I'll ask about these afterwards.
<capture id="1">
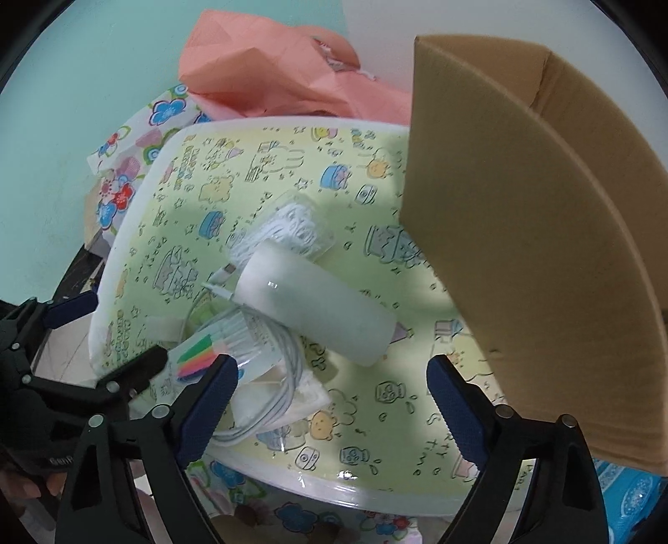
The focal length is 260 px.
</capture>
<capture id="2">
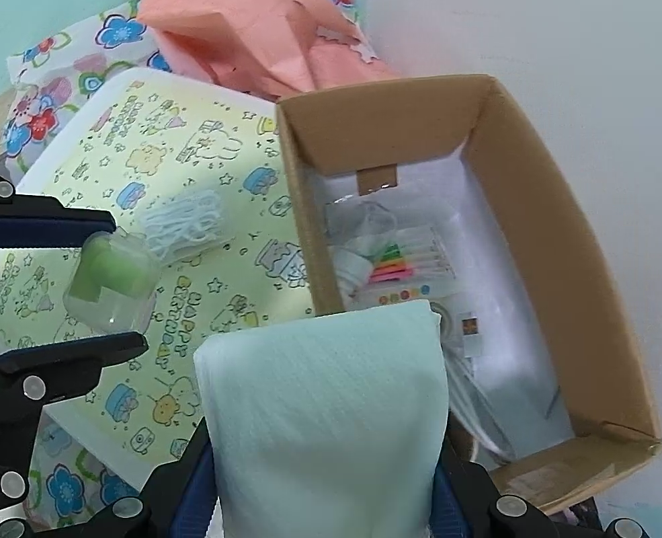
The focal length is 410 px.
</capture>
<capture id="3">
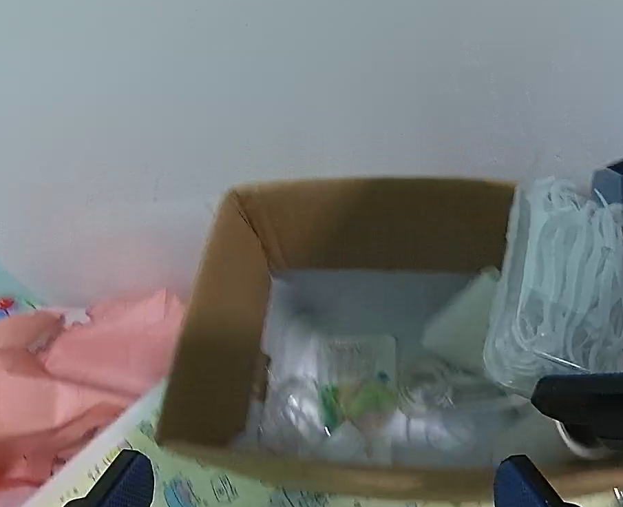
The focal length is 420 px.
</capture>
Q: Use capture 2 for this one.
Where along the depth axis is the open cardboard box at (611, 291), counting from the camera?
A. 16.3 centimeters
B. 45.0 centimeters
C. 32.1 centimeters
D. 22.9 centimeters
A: A. 16.3 centimeters
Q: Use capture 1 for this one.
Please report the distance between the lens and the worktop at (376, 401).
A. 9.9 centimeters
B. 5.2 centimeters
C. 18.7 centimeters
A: C. 18.7 centimeters
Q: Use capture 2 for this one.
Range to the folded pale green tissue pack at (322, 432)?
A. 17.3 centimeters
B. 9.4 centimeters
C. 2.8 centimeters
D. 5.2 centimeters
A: B. 9.4 centimeters
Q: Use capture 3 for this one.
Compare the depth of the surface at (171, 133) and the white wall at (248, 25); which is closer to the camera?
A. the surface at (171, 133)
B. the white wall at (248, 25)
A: B. the white wall at (248, 25)
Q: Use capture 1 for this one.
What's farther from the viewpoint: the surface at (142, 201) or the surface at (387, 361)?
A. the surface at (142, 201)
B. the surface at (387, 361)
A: A. the surface at (142, 201)
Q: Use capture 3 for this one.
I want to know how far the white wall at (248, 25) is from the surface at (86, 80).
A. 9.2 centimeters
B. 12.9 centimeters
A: B. 12.9 centimeters
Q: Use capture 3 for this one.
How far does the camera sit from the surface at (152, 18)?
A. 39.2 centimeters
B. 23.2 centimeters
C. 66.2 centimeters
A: B. 23.2 centimeters
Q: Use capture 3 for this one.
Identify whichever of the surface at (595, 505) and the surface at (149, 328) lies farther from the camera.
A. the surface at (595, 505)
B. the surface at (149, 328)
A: B. the surface at (149, 328)
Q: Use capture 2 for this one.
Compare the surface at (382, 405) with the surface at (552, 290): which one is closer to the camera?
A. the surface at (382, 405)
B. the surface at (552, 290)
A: A. the surface at (382, 405)
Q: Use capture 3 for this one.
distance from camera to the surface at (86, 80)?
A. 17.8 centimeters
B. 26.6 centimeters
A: B. 26.6 centimeters
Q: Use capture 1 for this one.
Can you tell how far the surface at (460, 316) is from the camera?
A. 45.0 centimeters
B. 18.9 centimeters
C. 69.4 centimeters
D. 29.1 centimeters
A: B. 18.9 centimeters
